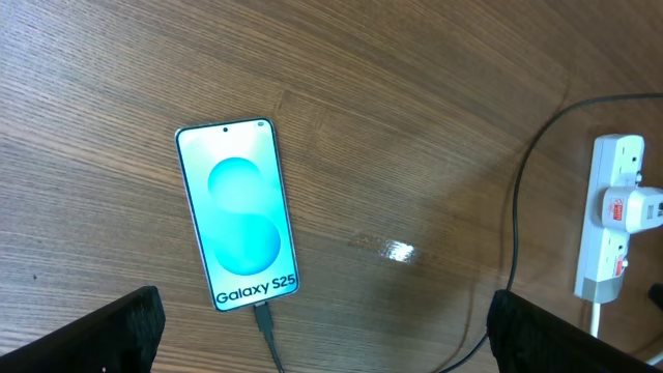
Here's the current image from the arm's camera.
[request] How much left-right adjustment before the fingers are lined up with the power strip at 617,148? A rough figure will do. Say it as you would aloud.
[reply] Right by thirty-two centimetres
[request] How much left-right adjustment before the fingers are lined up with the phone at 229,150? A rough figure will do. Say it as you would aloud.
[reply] Left by seven centimetres
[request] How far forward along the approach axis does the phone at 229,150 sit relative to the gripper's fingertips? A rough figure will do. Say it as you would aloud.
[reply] Sixteen centimetres
